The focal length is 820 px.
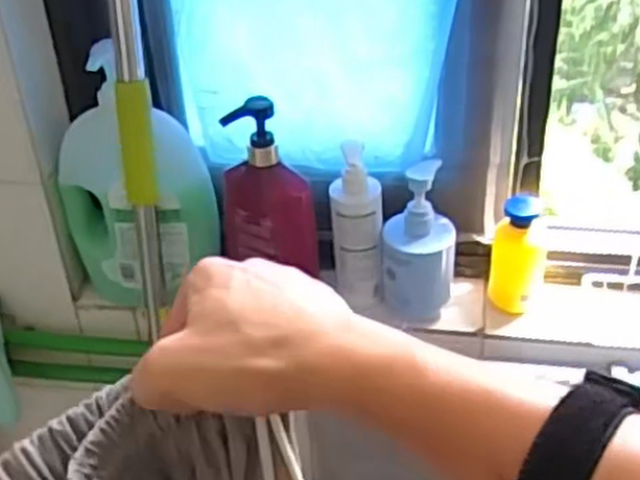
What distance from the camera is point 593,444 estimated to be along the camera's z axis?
0.864 feet

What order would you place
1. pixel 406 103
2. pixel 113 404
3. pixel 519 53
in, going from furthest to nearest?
pixel 406 103, pixel 519 53, pixel 113 404

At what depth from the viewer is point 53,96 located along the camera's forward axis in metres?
0.88

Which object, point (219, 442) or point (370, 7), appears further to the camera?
point (370, 7)

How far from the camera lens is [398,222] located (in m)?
0.87

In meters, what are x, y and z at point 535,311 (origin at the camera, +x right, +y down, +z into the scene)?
(0.234, 0.078, 0.890)

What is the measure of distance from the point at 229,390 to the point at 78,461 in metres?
0.09

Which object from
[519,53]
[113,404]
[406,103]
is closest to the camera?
[113,404]

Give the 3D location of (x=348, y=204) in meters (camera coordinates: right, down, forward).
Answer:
(0.029, -0.037, 0.851)

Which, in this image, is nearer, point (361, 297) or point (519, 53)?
point (519, 53)

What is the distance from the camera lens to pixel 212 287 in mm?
367

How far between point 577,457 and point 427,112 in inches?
26.19

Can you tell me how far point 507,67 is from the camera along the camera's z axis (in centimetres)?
80.8

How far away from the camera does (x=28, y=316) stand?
988mm

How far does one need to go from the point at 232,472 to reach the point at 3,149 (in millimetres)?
578

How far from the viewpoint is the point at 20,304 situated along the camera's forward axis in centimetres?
97.8

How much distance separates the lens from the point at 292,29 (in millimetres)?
863

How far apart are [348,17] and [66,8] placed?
0.30 m

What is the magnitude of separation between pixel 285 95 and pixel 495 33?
237 millimetres

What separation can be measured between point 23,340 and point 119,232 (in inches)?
9.47

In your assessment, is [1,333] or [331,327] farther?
[1,333]

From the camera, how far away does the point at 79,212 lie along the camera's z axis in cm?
90.8

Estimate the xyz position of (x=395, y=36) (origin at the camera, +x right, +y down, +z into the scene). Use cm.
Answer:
(7.8, -21.1, 84.7)
